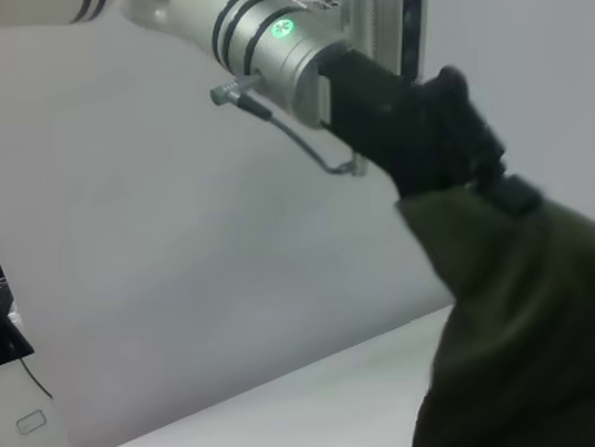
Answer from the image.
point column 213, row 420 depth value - 81 cm.
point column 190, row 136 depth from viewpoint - 87 cm.
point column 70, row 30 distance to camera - 83 cm.
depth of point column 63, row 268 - 85 cm.
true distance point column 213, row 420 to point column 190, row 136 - 26 cm.
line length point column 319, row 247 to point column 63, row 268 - 24 cm.
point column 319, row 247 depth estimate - 90 cm.
